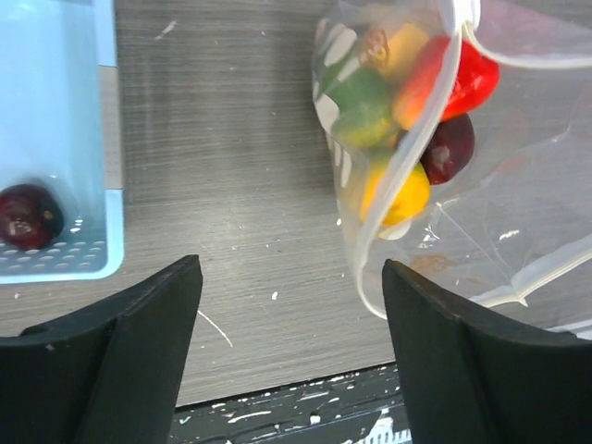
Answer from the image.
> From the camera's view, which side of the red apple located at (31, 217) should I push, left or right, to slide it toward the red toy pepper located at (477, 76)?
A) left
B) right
A
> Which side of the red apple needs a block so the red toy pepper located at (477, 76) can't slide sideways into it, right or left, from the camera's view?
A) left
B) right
B
